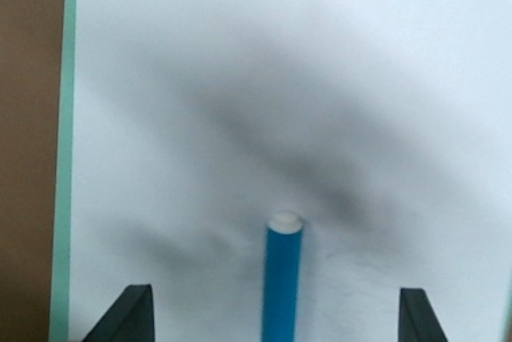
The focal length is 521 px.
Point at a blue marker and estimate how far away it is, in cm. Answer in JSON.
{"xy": [282, 321], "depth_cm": 23.9}
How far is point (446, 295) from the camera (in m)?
0.248
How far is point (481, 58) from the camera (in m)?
0.227
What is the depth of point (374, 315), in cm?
24.9
